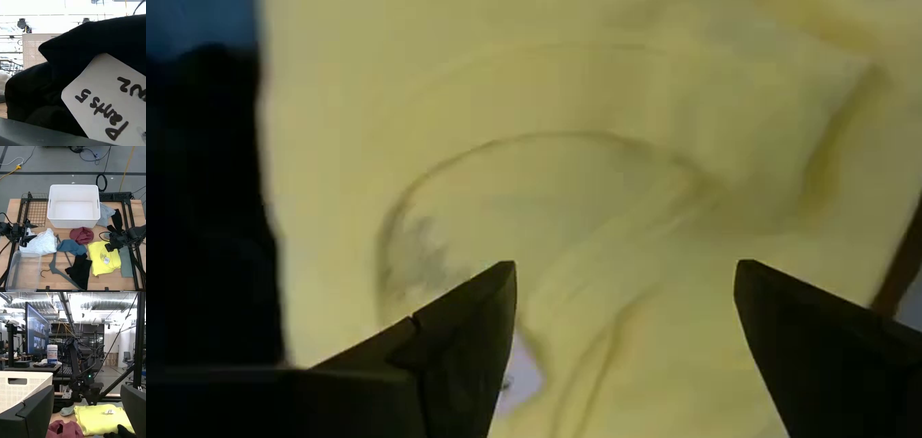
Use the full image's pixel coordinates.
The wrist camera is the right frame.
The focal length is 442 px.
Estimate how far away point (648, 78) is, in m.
0.119
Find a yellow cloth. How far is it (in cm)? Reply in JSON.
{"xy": [593, 159], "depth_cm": 12.9}
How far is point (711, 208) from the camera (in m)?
0.125
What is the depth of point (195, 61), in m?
0.188
